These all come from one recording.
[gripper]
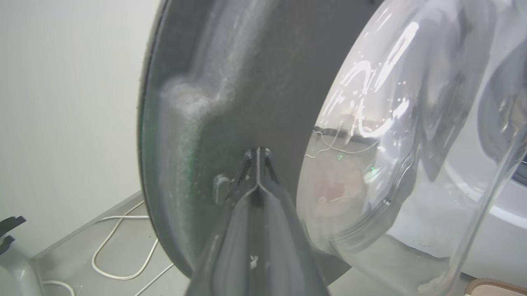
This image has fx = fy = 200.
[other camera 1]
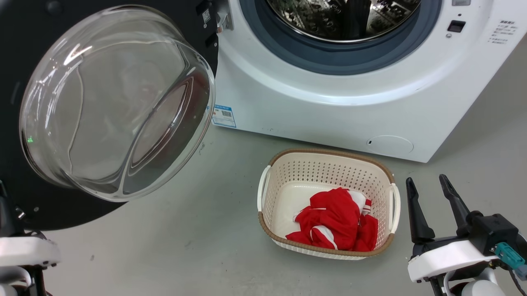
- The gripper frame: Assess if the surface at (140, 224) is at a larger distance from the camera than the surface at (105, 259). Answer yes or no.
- Yes.
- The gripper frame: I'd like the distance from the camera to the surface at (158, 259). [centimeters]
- 65.7 cm.
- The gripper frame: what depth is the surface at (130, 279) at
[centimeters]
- 60.6 cm.
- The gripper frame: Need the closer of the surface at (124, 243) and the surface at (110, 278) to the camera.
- The surface at (110, 278).
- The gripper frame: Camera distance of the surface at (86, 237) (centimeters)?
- 77.0 cm.
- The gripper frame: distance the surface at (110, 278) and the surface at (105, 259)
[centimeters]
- 9.8 cm.
